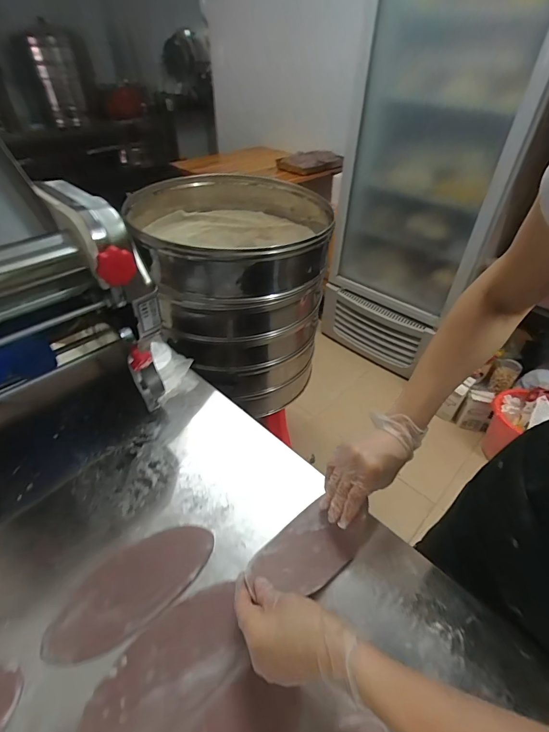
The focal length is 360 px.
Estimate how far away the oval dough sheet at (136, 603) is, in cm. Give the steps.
Opposite edges: (50, 663), (201, 526)
Actual span ≈ 25.3 cm
Span in the image = √((201 - 50)² + (663 - 526)²) = 204 px
Distance from the camera = focal length × actual span / span in the image = 360 × 25.3 / 204 = 44.6 cm
